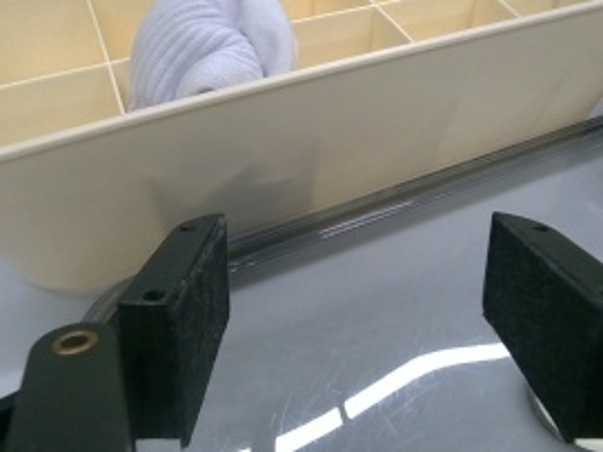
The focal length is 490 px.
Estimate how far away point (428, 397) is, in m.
0.160
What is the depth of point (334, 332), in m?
0.172
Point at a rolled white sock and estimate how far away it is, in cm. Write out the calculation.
Location: (208, 38)
Endpoints: (132, 51), (283, 13)
Size in pixels = √((283 − 132)² + (51 − 13)²) = 156 px
Physical size ≈ 5.5 cm
Distance = focal length × physical size / size in pixels = 490 × 5.5 / 156 = 17.3 cm
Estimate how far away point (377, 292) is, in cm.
18.2
